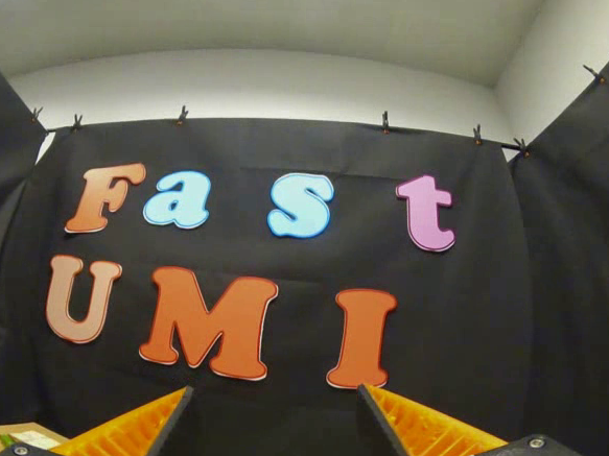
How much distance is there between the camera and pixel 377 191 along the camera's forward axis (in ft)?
2.941

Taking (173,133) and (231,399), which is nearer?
(231,399)

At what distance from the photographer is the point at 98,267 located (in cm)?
80.9

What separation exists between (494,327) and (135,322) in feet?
3.011

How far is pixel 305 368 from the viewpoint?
708 mm

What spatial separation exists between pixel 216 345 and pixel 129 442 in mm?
707

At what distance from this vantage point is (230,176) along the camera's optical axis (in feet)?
2.994

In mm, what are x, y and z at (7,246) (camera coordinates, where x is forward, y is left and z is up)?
(794, 939, -31)

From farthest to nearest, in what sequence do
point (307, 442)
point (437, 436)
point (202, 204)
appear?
point (202, 204) → point (307, 442) → point (437, 436)

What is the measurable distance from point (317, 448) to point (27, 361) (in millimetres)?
904

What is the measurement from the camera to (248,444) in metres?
0.633

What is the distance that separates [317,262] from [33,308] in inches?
34.47

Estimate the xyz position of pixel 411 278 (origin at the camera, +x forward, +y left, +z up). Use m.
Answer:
(0.800, -0.261, -0.130)

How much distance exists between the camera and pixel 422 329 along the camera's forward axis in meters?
0.749

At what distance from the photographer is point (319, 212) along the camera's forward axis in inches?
33.80

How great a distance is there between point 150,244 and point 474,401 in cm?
95.3

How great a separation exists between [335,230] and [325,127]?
370mm

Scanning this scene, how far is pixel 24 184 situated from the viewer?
890 mm

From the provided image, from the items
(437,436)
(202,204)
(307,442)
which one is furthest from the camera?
(202,204)

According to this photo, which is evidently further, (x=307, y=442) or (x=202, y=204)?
(x=202, y=204)

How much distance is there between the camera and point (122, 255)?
2.710ft

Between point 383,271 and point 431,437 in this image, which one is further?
point 383,271

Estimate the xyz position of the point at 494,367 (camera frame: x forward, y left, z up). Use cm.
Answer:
(71.0, -49.8, -37.8)
